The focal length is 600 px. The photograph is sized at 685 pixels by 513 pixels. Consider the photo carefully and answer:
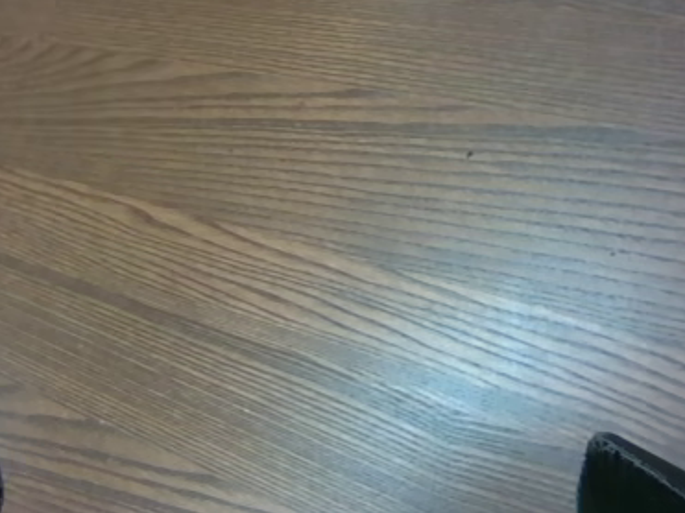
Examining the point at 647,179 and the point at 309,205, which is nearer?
the point at 647,179

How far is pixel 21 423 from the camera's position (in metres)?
0.433

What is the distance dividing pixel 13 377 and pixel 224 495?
0.198 metres

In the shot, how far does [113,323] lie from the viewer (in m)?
0.434

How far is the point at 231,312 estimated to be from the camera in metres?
0.414

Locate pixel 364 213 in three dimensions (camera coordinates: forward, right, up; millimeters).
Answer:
(409, 14, 30)

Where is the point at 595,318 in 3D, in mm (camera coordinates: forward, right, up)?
(360, 145, -35)

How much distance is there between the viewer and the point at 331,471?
1.224 ft

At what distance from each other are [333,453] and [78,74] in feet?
1.259

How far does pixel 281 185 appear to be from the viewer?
0.429m

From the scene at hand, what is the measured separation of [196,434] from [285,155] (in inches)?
8.07

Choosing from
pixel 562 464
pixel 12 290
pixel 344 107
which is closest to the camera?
pixel 562 464

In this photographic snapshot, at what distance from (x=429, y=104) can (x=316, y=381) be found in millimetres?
203

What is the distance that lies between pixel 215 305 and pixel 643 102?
30.6 cm

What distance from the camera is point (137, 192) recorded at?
458 mm

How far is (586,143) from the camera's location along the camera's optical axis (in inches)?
15.20

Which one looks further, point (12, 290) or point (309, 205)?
point (12, 290)

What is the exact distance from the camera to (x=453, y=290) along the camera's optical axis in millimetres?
383

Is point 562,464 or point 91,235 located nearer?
point 562,464

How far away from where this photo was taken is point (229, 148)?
1.467 ft

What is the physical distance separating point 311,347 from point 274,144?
15.2 cm

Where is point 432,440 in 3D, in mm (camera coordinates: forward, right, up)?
(365, 53, -109)

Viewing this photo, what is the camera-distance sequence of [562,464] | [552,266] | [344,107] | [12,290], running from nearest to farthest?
1. [562,464]
2. [552,266]
3. [344,107]
4. [12,290]
